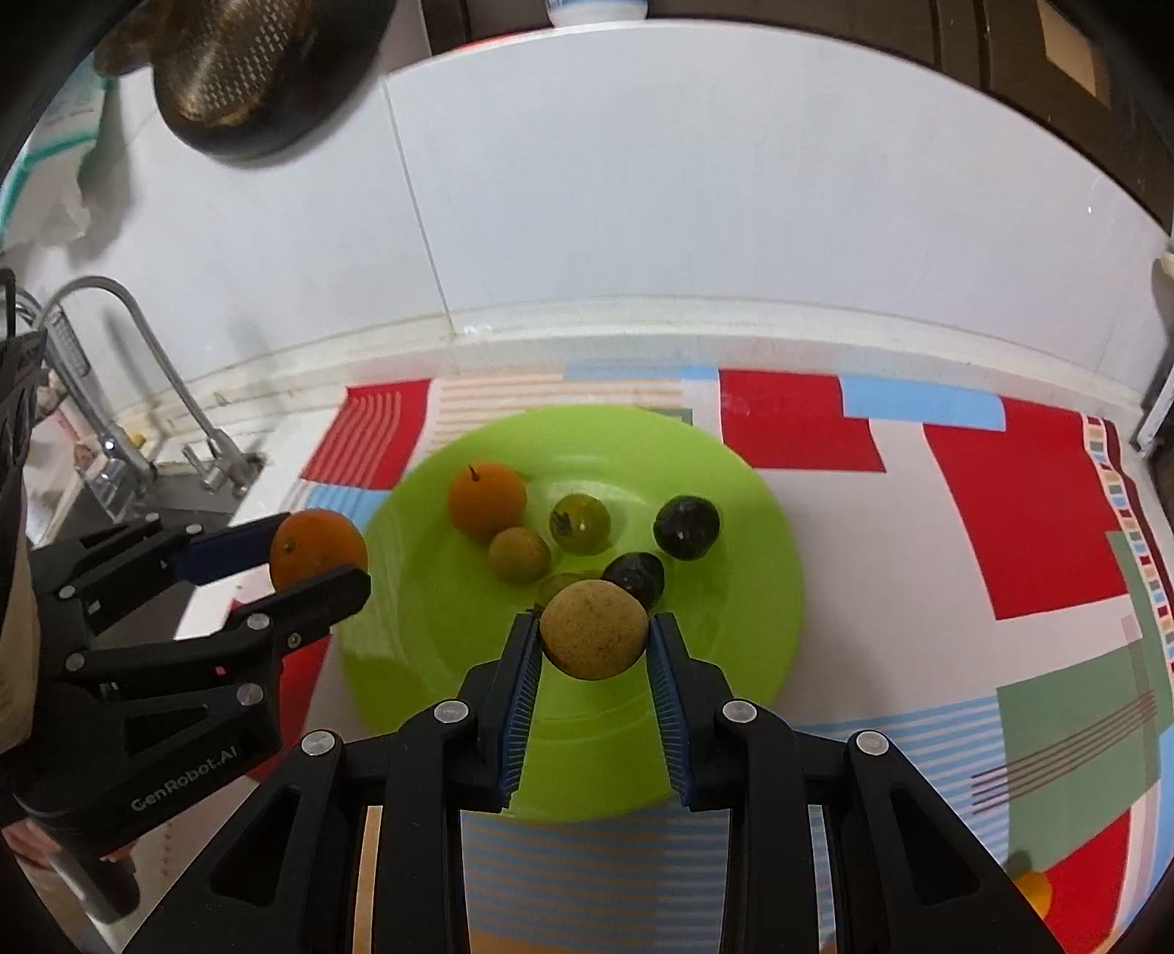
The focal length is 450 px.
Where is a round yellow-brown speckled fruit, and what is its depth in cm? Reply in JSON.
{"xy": [593, 624], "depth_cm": 10.3}
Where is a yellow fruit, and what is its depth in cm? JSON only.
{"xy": [519, 555], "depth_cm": 19.7}
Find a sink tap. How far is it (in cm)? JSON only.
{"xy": [230, 465], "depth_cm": 30.1}
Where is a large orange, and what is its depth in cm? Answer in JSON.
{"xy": [312, 541], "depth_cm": 13.5}
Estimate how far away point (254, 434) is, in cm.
35.1
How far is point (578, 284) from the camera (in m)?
0.269
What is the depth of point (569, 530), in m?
0.202
